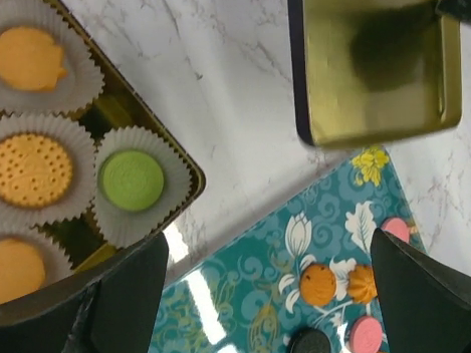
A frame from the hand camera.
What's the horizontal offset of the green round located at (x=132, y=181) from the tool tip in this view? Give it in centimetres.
left: 10.0 centimetres
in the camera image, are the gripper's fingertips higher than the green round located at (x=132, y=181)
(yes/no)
no
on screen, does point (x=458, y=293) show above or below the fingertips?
below
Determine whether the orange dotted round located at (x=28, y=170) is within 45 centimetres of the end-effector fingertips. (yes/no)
yes
